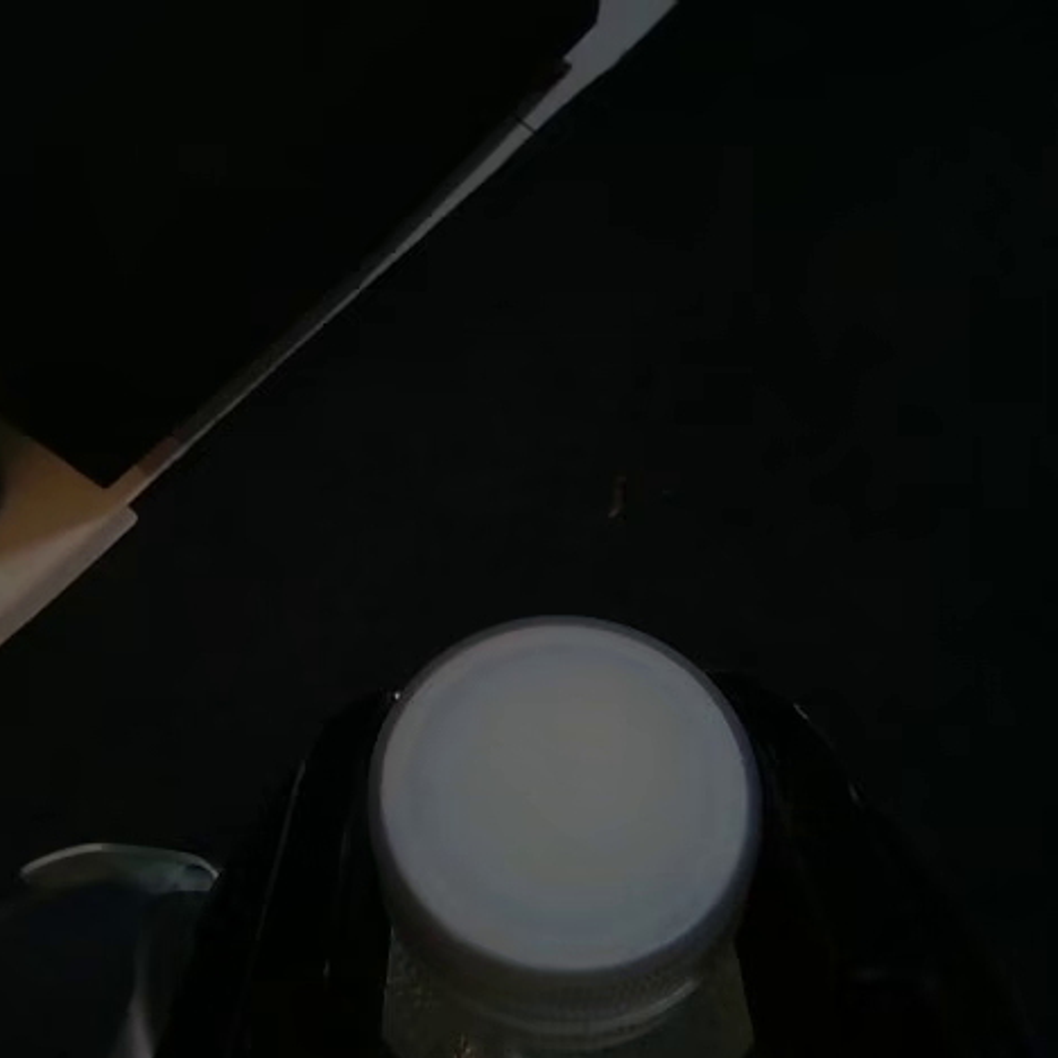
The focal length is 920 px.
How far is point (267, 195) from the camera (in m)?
0.530
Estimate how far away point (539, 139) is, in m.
0.735
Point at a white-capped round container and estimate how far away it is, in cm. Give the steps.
Position in the image: (566, 785)
Opposite edges: (381, 863), (755, 831)
Size in the image = √((755 - 381)² + (863 - 831)²) = 375 px
Physical size ≈ 3.0 cm
Distance = focal length · physical size / size in the image = 920 · 3.0 / 375 = 7.4 cm
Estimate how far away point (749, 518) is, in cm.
66.5
